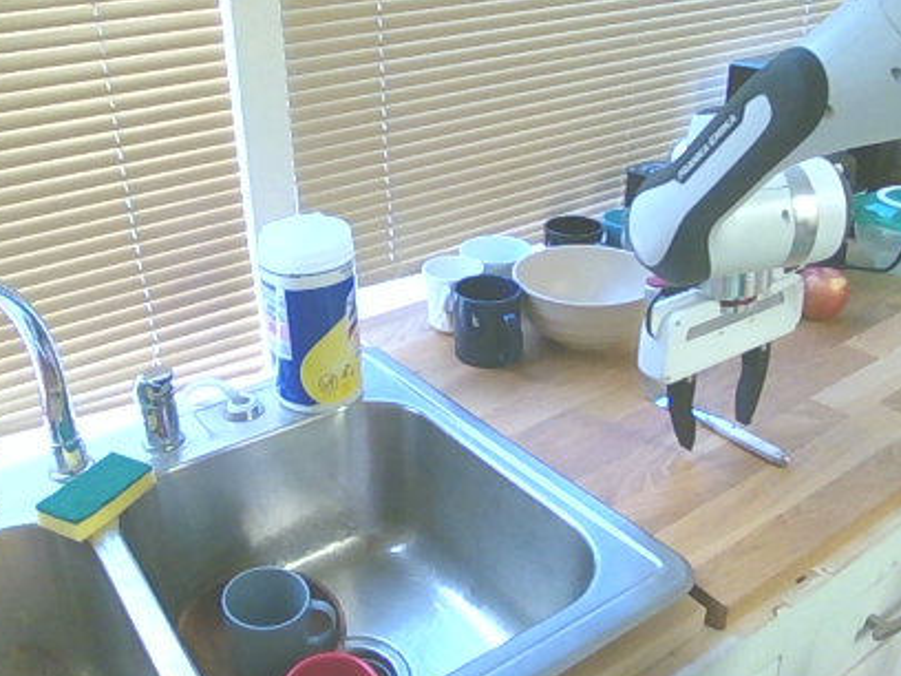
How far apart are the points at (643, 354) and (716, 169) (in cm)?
26.2
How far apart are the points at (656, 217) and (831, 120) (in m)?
0.17
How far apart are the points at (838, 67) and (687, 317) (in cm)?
33.1
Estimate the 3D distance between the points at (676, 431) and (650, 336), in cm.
13.6
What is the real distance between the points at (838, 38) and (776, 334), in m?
0.43
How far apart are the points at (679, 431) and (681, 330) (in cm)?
13.5
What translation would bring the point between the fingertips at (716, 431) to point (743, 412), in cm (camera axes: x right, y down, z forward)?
3.4, -1.9, 1.3
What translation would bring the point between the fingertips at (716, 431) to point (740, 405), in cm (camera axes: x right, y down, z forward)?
3.2, -2.6, 1.3
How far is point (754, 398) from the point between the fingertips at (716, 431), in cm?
5.2
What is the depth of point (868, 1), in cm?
52.4
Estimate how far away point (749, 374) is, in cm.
91.8
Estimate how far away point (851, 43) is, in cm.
53.6
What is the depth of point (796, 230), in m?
0.70
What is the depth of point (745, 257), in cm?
71.0
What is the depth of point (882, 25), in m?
0.51
